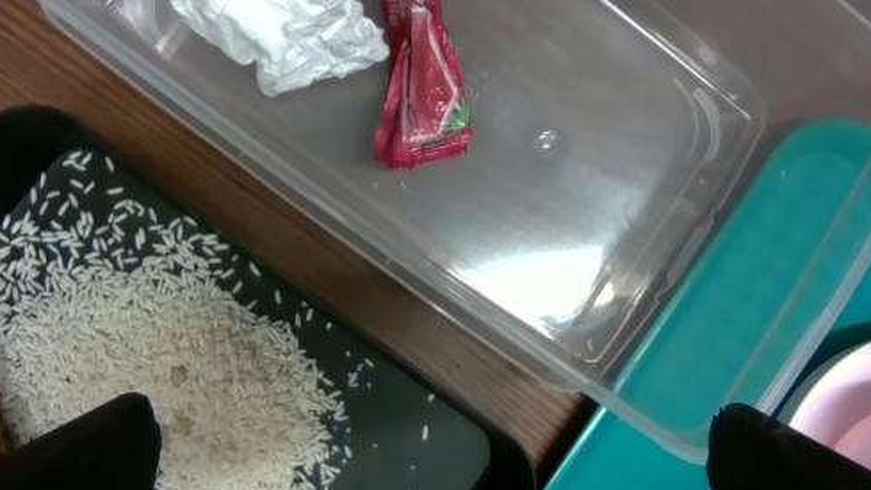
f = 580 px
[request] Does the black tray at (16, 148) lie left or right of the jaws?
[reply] Left, no doubt.
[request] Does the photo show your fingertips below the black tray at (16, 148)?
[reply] Yes.
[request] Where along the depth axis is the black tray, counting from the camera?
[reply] Depth: 23.7 cm.
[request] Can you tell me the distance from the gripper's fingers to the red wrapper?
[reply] About 17.8 cm straight-line.
